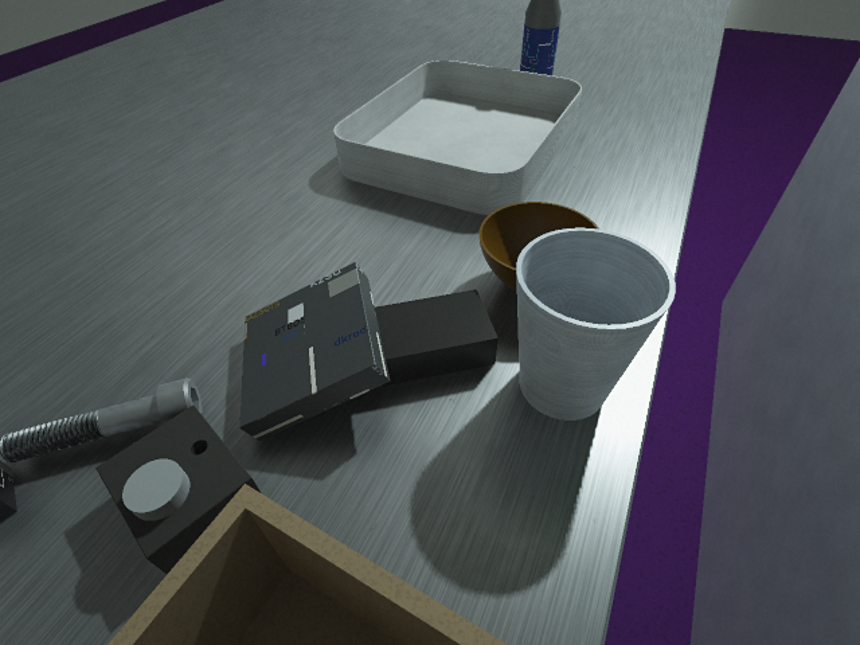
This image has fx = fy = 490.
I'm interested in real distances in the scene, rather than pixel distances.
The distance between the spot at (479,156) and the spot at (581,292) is 31.8 cm.
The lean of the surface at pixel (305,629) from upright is 90°.
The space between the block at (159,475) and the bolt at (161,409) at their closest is 0.5 cm.
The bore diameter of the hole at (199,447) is 1.0 cm.
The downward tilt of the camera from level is 46°.
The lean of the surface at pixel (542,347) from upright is 7°.
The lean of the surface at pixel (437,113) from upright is 90°.
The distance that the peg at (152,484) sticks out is 1.1 cm.
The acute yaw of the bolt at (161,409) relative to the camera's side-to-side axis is 19°.
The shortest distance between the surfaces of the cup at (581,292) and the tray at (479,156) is 18.4 cm.
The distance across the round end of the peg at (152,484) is 3.1 cm.
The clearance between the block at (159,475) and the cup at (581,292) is 18.2 cm.
